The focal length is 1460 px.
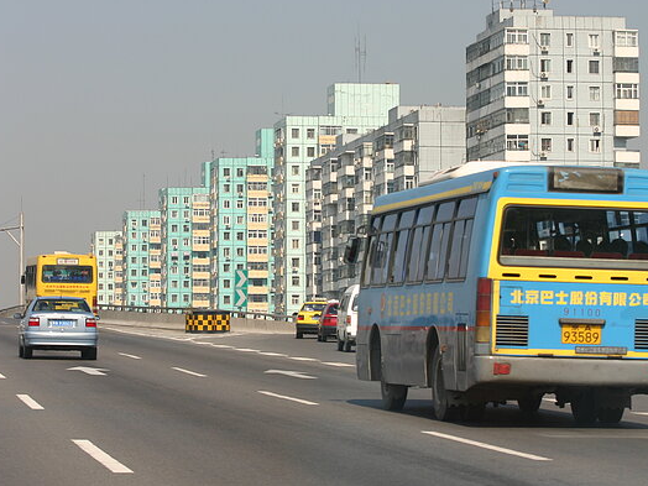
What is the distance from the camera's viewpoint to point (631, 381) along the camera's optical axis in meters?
16.9

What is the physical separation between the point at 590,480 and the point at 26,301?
2564 inches

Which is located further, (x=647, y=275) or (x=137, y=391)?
(x=137, y=391)

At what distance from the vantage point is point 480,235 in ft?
55.7

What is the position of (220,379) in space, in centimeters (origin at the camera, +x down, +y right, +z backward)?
(262, -199, -2803)

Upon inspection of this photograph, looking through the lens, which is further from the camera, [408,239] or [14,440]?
[408,239]

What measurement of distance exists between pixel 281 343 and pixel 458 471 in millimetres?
42703

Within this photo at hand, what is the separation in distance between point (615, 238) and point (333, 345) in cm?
3652

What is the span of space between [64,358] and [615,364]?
886 inches

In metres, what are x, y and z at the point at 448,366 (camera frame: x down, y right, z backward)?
(1.50, 1.51, -17.72)

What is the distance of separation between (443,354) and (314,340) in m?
41.9

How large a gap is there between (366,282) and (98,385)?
223 inches

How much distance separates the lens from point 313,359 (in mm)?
40059

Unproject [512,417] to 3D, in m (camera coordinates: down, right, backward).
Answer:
(2.35, 2.54, -19.75)

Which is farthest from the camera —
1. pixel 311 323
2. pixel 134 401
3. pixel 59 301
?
pixel 311 323

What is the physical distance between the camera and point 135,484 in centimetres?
1126

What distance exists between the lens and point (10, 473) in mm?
11903

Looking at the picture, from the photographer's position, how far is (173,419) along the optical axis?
17842mm

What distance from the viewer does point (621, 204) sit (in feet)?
56.8

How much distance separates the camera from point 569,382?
55.2ft

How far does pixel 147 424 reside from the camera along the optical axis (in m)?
17.1

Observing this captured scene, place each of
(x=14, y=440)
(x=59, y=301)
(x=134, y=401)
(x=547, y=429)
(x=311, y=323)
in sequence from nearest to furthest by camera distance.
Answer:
(x=14, y=440), (x=547, y=429), (x=134, y=401), (x=59, y=301), (x=311, y=323)

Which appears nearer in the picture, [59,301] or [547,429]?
[547,429]
